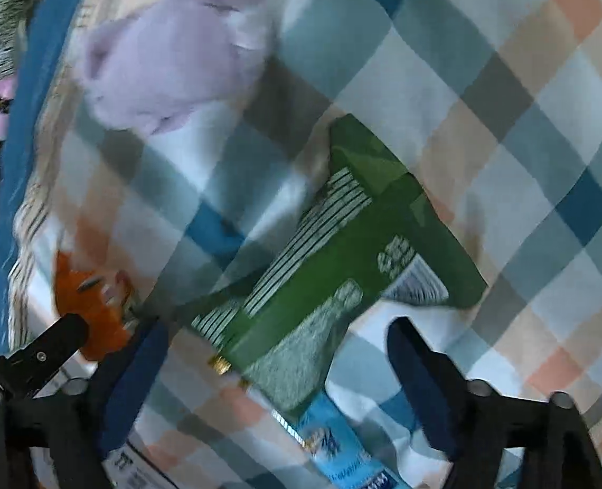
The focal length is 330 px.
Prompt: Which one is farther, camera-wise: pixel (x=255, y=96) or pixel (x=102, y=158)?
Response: Pixel (x=102, y=158).

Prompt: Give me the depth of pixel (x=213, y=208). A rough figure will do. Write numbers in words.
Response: Fourteen centimetres.

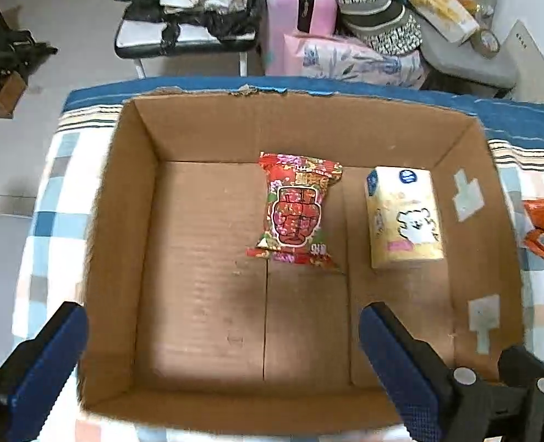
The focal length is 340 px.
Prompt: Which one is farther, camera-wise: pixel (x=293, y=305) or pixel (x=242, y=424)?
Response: Pixel (x=293, y=305).

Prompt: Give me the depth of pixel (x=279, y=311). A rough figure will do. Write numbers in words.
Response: Thirty centimetres.

